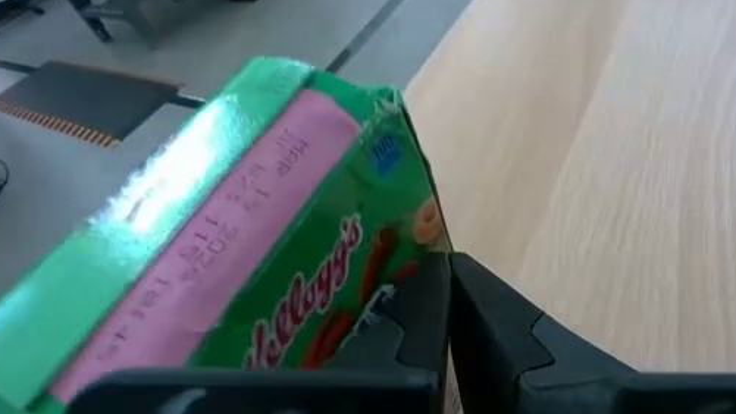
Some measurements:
Prompt: Depth to point [344, 241], please.
Options: 4.3 cm | 9.4 cm
Response: 9.4 cm

Prompt: Please identify which of point [441, 185] and the green cereal box located at [231, 240] is nearest the camera.
Options: point [441, 185] | the green cereal box located at [231, 240]
Response: the green cereal box located at [231, 240]

Prompt: Give me the depth of point [563, 21].
Options: 282.1 cm | 130.3 cm | 60.2 cm | 27.8 cm
Response: 27.8 cm

Prompt: Looking at this photo, would you say point [664, 107] is nearer to the camera than point [19, 31]?
Options: No | Yes
Response: Yes

